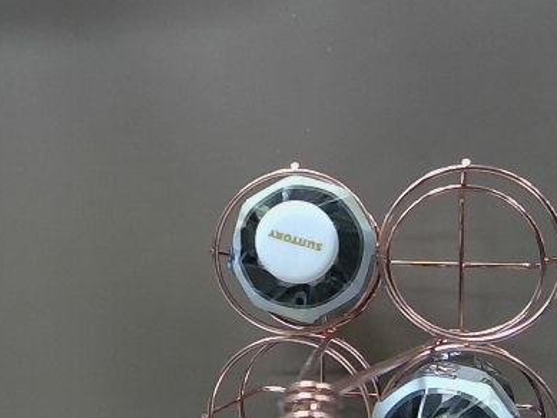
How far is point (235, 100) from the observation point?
494 millimetres

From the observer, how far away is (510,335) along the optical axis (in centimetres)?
44.6

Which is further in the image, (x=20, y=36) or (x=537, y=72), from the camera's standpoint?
(x=20, y=36)

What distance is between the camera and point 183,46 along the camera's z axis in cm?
50.5

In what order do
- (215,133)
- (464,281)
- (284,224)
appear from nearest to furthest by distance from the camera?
(284,224) < (464,281) < (215,133)

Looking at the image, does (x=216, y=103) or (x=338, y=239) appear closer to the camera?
(x=338, y=239)

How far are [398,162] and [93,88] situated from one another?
0.236 metres

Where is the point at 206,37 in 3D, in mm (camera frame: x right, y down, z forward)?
(-54, -128, 504)

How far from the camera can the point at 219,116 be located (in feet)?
1.620

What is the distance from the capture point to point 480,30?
483mm

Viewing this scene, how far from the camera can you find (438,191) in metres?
0.466

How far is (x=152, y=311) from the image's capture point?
1.566ft

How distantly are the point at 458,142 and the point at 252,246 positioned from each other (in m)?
0.222

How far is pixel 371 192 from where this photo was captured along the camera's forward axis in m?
0.474

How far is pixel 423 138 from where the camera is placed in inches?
18.72

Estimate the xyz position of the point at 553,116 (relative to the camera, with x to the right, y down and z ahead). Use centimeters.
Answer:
(18.8, -6.3, 46.8)

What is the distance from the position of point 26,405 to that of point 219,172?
22.3 cm

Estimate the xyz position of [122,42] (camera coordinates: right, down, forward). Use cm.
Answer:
(-12.0, -12.8, 51.0)

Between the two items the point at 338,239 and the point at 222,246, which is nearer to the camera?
the point at 338,239

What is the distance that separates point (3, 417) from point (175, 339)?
0.465 feet

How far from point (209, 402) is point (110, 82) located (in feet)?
0.821

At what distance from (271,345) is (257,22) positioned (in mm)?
238

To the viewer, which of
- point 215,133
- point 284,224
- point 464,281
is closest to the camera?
point 284,224
